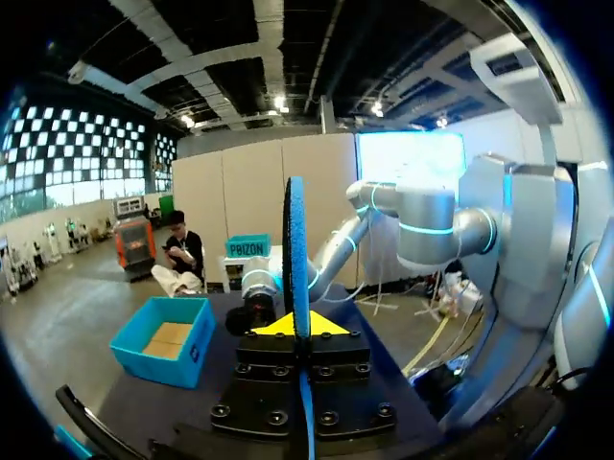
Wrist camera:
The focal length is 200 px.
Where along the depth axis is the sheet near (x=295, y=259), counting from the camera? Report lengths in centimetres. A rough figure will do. 9 cm.
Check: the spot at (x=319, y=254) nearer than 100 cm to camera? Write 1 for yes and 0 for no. 1
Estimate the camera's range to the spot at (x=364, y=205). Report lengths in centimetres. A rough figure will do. About 64 cm from the camera.
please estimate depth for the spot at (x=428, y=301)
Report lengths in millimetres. Somewhere near 2047 mm.
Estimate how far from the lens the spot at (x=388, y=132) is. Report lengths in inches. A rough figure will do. The camera is 63 in from the spot at (x=388, y=132).
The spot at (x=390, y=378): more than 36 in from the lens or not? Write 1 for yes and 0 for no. 0
